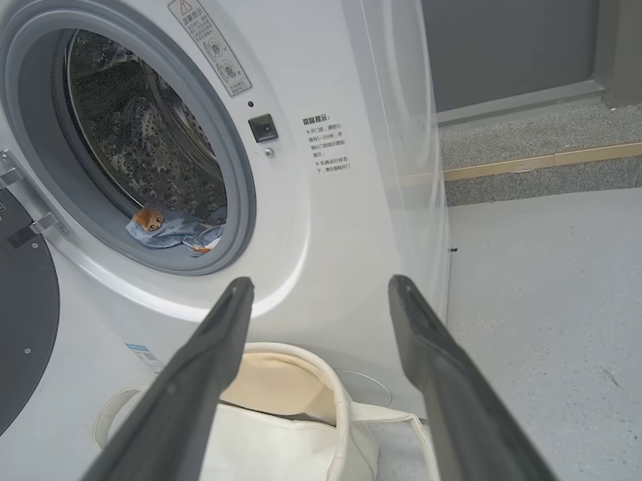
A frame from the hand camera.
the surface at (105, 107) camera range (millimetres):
558
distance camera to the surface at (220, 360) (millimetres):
78
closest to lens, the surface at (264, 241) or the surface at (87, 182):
surface at (264, 241)
